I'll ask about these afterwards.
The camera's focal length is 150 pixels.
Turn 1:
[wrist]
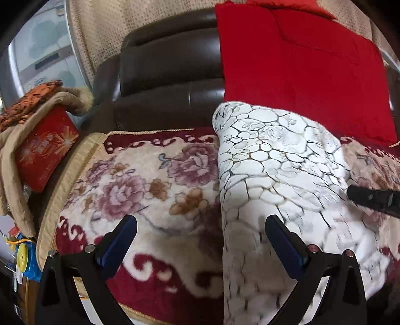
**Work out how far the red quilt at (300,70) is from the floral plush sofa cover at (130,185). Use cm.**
63.5 centimetres

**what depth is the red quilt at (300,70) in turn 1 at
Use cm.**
35.1 centimetres

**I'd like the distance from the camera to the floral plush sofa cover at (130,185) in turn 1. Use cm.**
33.7 centimetres

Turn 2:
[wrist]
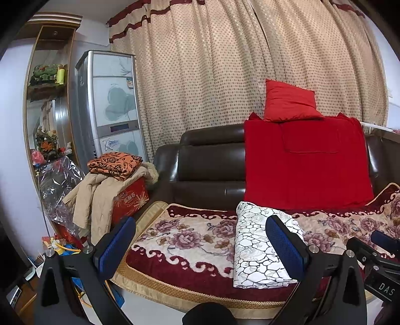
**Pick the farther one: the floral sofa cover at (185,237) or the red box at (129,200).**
the red box

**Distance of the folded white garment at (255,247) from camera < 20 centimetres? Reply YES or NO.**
NO

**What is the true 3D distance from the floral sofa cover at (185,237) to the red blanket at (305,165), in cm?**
75.5 centimetres

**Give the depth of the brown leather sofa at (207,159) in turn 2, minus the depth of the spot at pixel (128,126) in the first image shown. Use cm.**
44.3 centimetres

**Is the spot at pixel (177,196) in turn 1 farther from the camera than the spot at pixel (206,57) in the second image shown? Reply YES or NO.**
NO

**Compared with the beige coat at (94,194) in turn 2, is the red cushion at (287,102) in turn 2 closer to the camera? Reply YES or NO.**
NO

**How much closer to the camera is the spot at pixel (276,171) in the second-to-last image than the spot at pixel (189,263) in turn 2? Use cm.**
33.1 centimetres

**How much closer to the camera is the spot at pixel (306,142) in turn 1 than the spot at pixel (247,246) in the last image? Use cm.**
24.8 centimetres

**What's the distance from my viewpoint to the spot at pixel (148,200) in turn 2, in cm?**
91.5 centimetres

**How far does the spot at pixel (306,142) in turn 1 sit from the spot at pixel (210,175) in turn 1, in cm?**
19.3 centimetres

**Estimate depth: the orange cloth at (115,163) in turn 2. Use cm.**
70.6 centimetres

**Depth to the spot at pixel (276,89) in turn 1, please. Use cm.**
39.3 centimetres

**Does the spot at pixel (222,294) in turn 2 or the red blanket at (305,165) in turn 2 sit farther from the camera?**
the red blanket at (305,165) in turn 2

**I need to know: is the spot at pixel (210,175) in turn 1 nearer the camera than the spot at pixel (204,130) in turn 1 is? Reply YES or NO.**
YES

